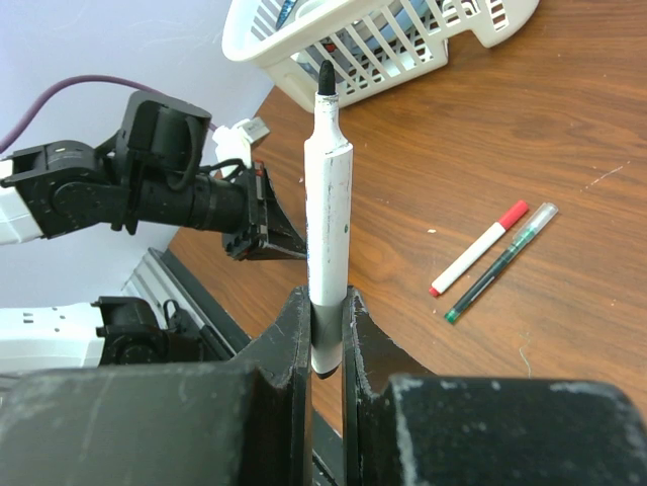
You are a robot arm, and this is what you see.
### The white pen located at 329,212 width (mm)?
Just about 12 mm.

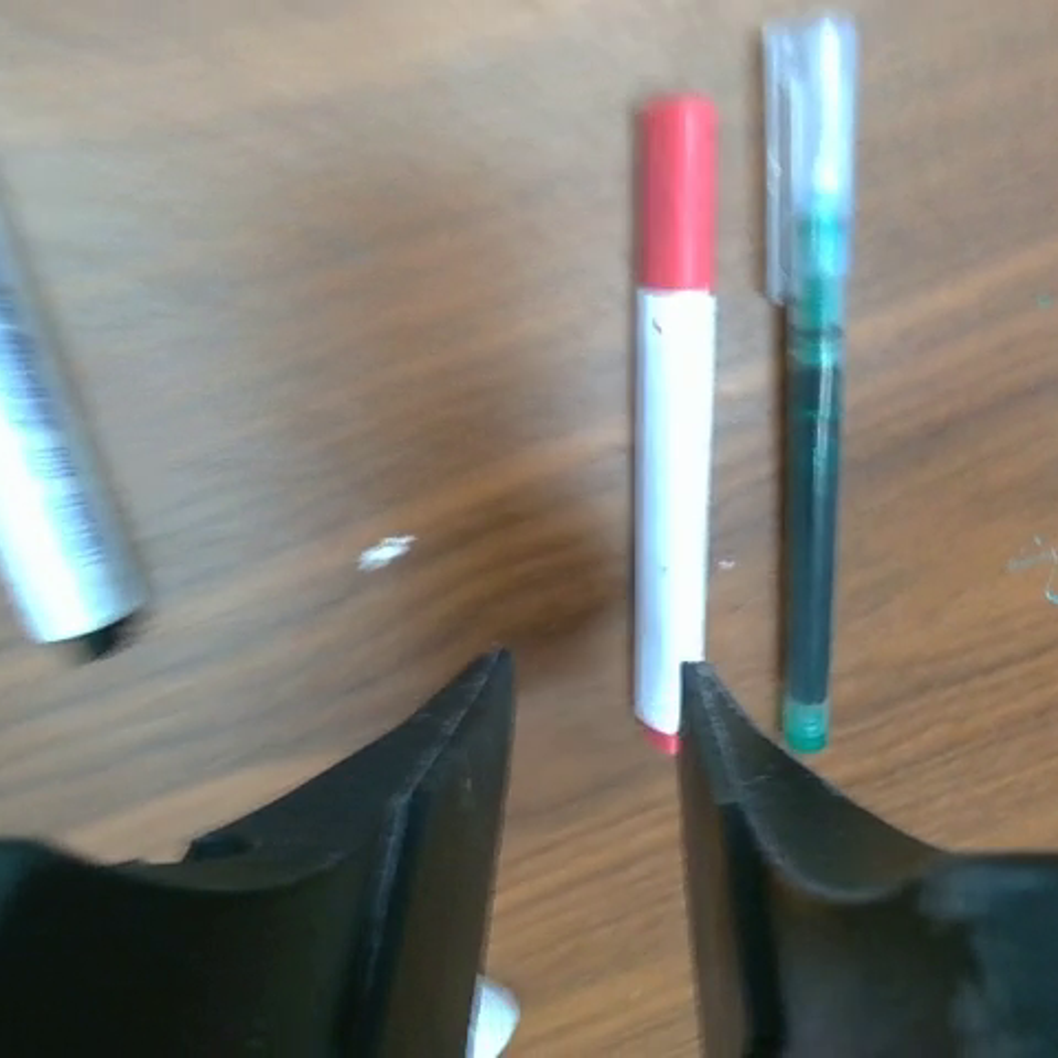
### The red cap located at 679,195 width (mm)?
Just about 12 mm.

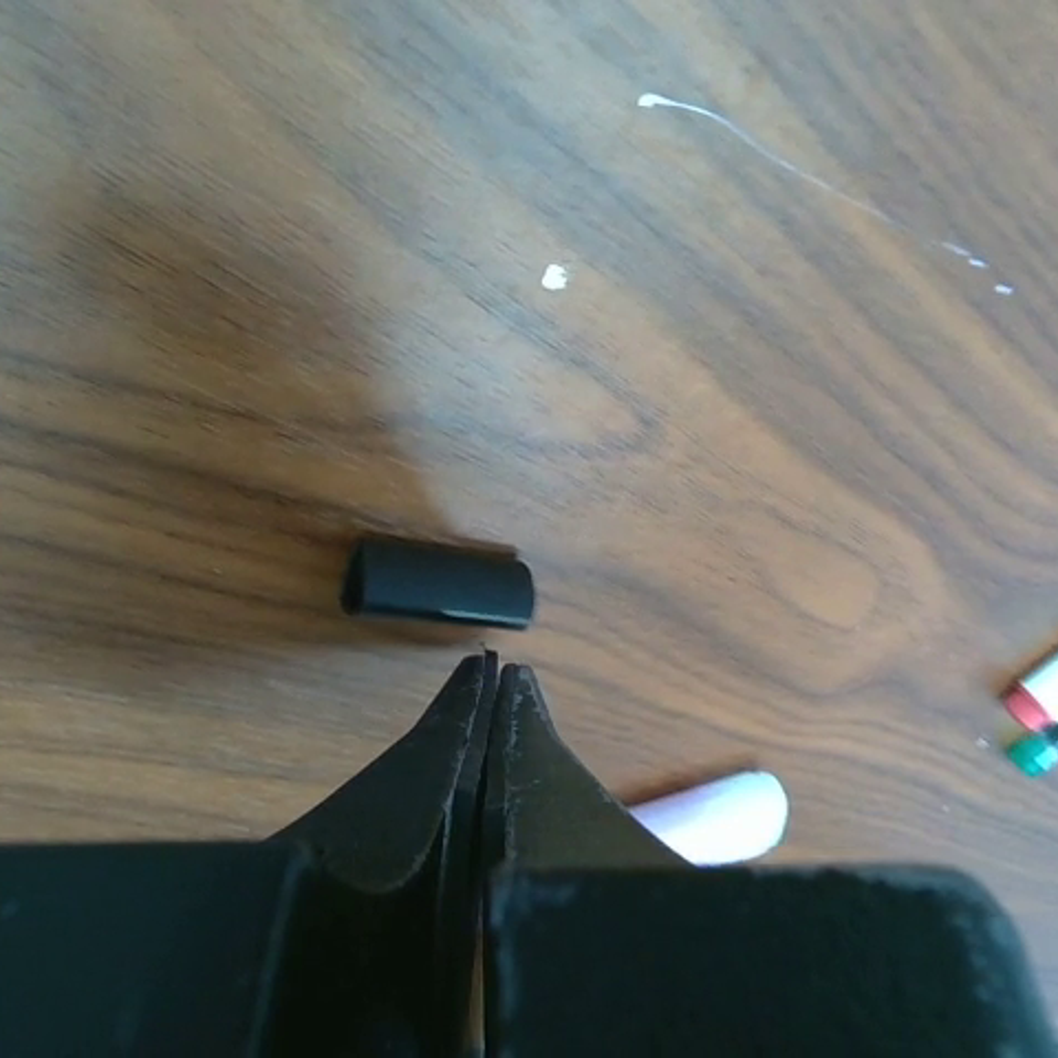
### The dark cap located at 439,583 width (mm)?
Just about 12 mm.

